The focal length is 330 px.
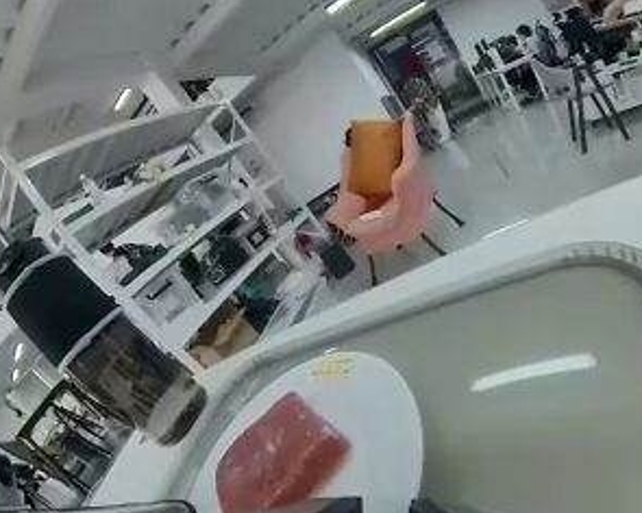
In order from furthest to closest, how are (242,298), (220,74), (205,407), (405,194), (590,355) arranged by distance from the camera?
(220,74) > (242,298) > (405,194) > (205,407) > (590,355)

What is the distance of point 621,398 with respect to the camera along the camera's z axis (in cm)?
8.0

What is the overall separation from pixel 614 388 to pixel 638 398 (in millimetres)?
11

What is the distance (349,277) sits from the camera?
2.706 metres

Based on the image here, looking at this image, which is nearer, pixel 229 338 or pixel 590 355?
pixel 590 355

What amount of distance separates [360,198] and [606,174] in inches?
63.28

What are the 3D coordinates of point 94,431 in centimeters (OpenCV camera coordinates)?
(-257.3, 173.7, 301.3)

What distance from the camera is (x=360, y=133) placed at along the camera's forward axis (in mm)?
2201

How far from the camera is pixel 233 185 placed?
8.606ft

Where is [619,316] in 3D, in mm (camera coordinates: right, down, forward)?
(132, 20, 108)

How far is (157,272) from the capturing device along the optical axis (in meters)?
1.767

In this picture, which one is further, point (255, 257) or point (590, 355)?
point (255, 257)

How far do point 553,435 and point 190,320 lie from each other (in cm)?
196.8

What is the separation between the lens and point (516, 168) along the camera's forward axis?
2.494 m

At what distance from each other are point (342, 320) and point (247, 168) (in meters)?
3.029

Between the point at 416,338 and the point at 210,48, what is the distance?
457.4cm

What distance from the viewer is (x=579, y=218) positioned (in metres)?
0.189

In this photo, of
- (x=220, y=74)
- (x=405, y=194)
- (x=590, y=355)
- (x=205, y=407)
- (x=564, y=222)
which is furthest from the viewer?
(x=220, y=74)

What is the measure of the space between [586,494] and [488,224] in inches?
84.50

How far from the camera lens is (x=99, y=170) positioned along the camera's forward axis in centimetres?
221.3

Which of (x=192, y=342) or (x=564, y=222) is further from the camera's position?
(x=192, y=342)

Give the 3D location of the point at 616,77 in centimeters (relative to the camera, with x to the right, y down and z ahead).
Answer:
(236.0, -171.1, 204.0)

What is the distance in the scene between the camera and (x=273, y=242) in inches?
108.17
